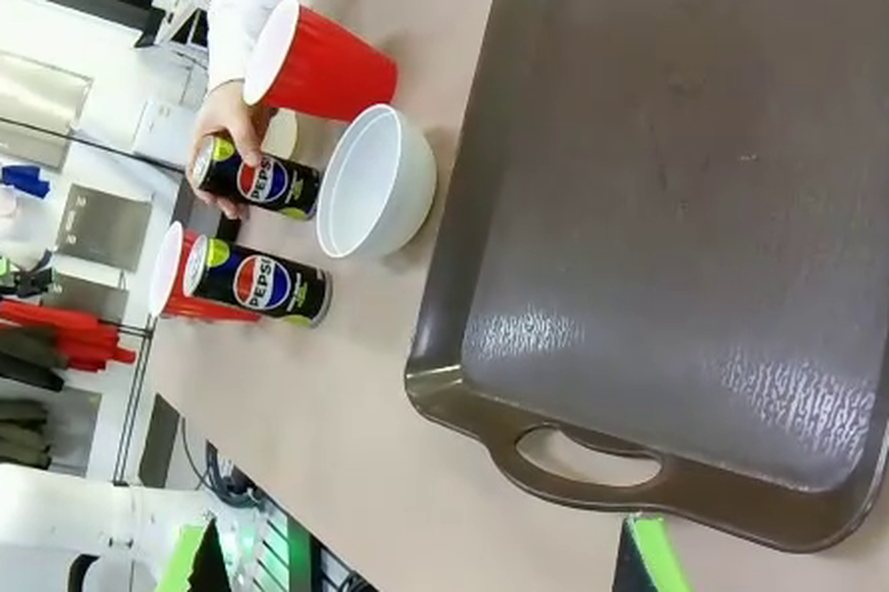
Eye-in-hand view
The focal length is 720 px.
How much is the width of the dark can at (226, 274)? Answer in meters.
0.047 meters
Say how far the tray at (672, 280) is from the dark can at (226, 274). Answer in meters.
0.363 meters
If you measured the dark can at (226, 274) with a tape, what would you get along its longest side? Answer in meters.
0.120 meters
